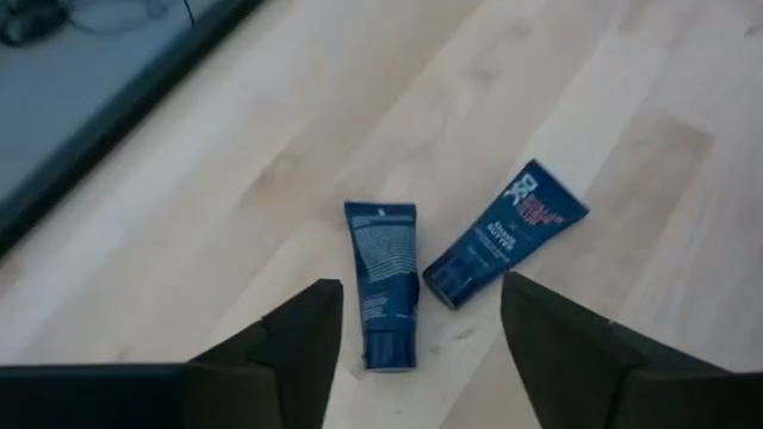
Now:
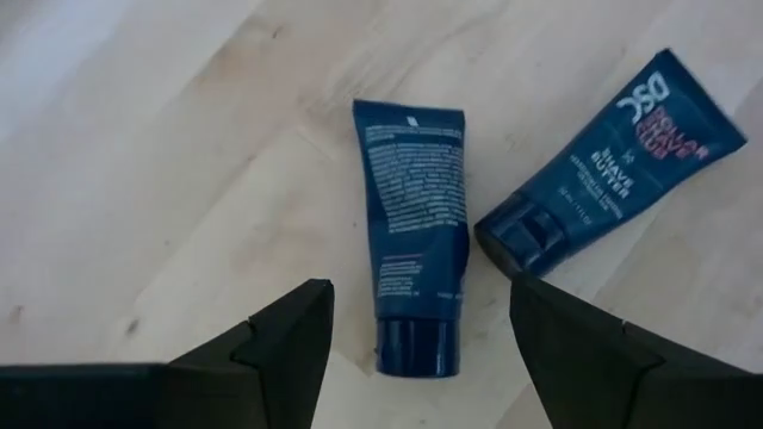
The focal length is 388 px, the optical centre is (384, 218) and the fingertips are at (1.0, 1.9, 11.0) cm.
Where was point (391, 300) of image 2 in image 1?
[371, 321]
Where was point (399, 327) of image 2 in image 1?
[377, 337]
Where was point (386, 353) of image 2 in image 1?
[369, 355]
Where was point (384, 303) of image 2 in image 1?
[367, 324]
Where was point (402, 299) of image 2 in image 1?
[377, 320]
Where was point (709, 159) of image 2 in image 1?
[565, 223]
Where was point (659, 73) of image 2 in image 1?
[529, 173]
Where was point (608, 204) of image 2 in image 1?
[499, 255]
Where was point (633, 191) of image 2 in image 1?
[515, 246]
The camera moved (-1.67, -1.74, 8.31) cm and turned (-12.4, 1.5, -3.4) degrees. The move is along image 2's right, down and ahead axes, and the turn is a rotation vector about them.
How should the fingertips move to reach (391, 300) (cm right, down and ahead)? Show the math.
In image 1: (371, 321)
Lens distortion: small
With the camera's turn undone = (371, 321) rotated by (12.4, -1.5, 3.4) degrees = (358, 234)
Parallax in y = 234 - 300 = -66 px
Pixels from centre = 234 - 218 = 16 px
Depth = (focal length * move down - pixels from centre * move ahead) / parallax = (388 * (-1.74) - 16 * 8.31) / (-66) = (-675.12 - 132.96) / (-66) = -808.08 / (-66) = 12.2 cm
Right of the camera = (x - centre x) * depth / focal length = (391 - 384) * 12.2 / 388 = 0.2 cm
Down from the camera = (y - centre y) * depth / focal length = (300 - 218) * 12.2 / 388 = 2.6 cm
From the fingertips = (right, down, depth) - fingertips = (0.2, 2.6, 12.2) - (1.0, 1.9, 11.0) = (-0.8, 0.7, 1.2) cm
Would closing now pinch that exact spot? maybe
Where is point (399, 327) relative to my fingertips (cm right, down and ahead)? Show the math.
In image 1: (377, 337)
Lens distortion: small
With the camera's turn undone = (377, 337) rotated by (12.4, -1.5, 3.4) degrees = (363, 249)
Parallax in y = 249 - 327 = -78 px
Pixels from centre = 249 - 218 = 31 px
Depth = (focal length * move down - pixels from centre * move ahead) / parallax = (388 * (-1.74) - 31 * 8.31) / (-78) = (-675.12 - 257.61) / (-78) = -932.73 / (-78) = 12.0 cm
Right of the camera = (x - centre x) * depth / focal length = (399 - 384) * 12.0 / 388 = 0.5 cm
Down from the camera = (y - centre y) * depth / focal length = (327 - 218) * 12.0 / 388 = 3.4 cm
From the fingertips = (right, down, depth) - fingertips = (0.5, 3.4, 12.0) - (1.0, 1.9, 11.0) = (-0.5, 1.5, 1.0) cm
Would closing now pinch that exact spot? maybe
